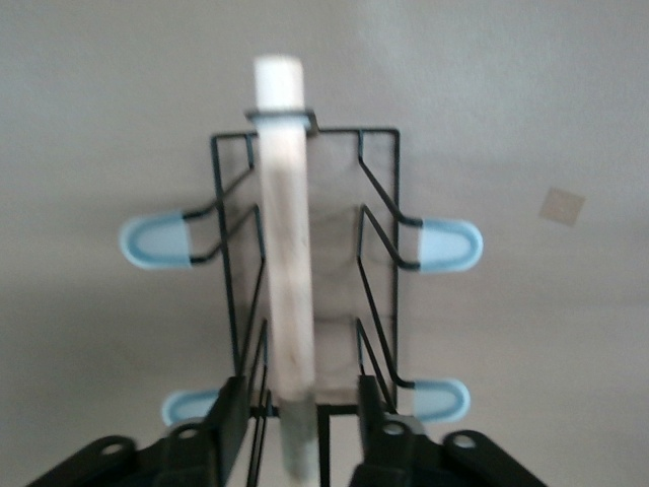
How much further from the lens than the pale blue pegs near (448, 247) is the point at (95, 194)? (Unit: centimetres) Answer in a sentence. The point at (95, 194) sits 13.1 cm further back.
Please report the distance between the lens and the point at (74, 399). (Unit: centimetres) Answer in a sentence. It's 33.7 cm away.
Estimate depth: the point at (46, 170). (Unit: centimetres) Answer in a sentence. I'd estimate 28.8 cm.
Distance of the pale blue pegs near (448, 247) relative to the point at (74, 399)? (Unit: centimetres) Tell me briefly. About 34.6 cm apart.
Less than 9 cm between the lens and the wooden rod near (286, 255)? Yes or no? No.
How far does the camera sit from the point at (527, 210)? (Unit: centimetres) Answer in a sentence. I'd say 29.3 cm.
